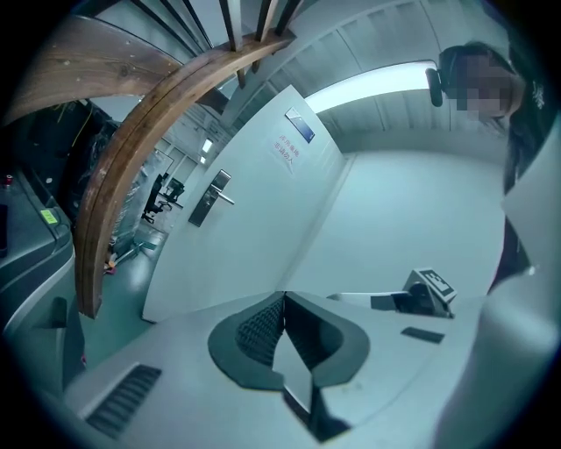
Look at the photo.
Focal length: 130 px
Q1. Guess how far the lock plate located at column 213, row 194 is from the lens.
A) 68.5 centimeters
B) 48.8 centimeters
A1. A

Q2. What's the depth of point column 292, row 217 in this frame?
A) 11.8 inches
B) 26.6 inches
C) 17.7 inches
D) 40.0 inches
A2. D

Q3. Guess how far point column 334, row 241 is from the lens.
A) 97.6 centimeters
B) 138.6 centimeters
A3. A

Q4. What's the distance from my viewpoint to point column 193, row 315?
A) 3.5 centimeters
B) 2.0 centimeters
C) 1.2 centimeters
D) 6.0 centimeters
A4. D

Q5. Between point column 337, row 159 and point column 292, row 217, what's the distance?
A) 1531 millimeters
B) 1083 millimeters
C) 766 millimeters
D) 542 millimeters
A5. C

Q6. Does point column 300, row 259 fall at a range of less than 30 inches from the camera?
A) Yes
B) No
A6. B

